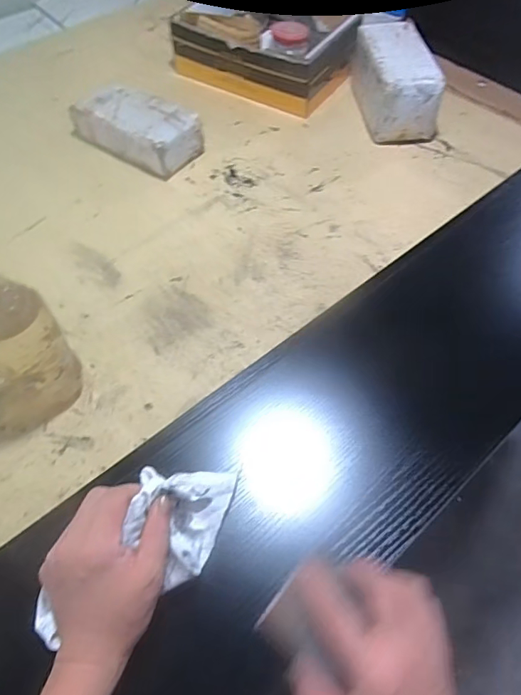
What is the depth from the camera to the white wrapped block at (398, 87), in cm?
81.1
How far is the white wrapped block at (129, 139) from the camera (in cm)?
78.0
